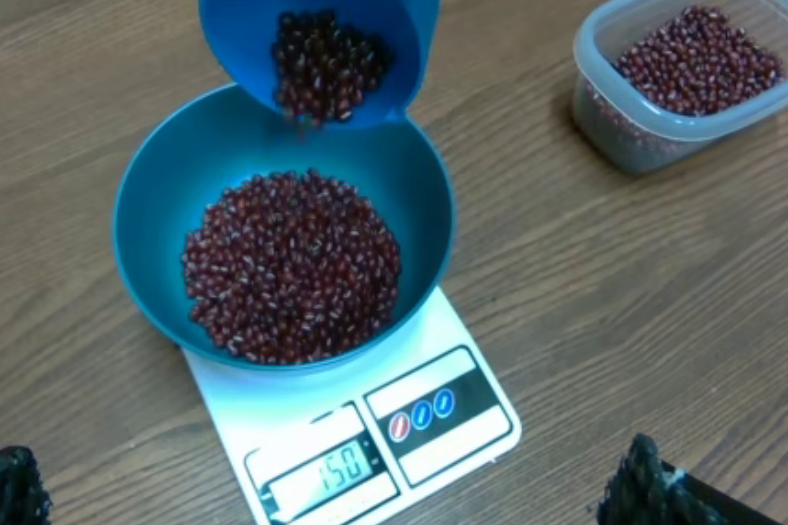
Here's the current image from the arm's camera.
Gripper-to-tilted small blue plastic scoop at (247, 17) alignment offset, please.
Correction is 1 inch left and 2 inches up.
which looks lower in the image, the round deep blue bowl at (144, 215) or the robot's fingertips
In the image, the robot's fingertips appear lower than the round deep blue bowl at (144, 215).
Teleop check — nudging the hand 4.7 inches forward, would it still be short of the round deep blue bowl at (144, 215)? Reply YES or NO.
YES
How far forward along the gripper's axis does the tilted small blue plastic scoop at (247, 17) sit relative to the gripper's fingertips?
The tilted small blue plastic scoop at (247, 17): 7 inches.
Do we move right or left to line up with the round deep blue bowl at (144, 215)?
Should be left.
